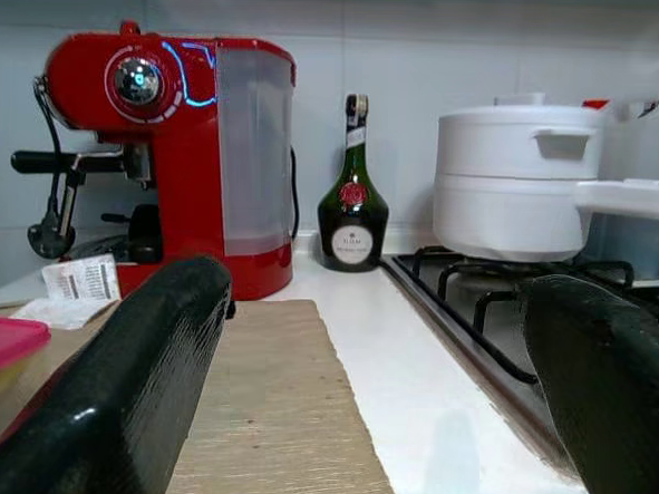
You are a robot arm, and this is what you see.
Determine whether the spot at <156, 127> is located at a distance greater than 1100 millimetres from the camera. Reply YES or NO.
NO.

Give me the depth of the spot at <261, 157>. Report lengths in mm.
It's roughly 489 millimetres from the lens.

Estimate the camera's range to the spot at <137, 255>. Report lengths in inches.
19.6 inches from the camera.

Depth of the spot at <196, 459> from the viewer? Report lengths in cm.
24.2 centimetres from the camera.

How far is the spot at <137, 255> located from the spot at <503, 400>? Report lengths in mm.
Estimated: 394 millimetres.

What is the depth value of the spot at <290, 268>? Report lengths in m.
I'd say 0.578 metres.

